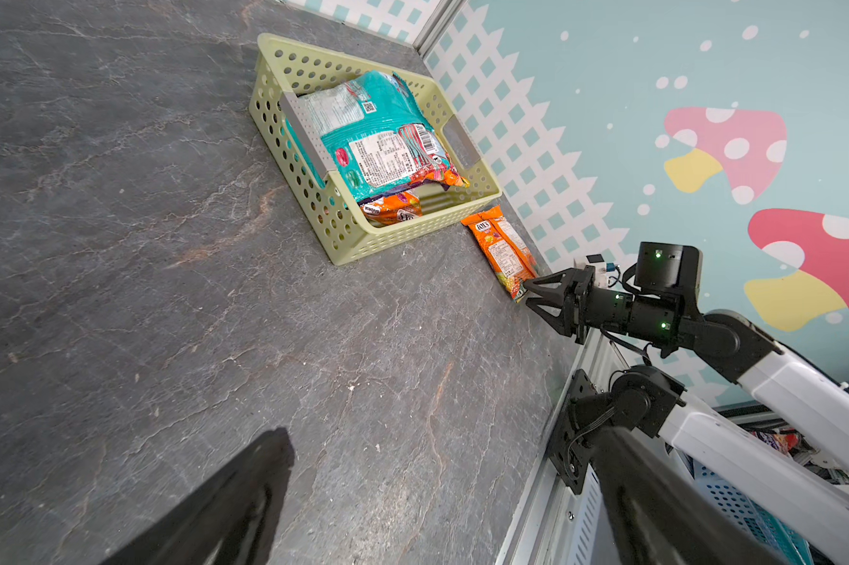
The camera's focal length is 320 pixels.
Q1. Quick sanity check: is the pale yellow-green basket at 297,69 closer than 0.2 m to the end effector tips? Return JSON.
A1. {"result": false}

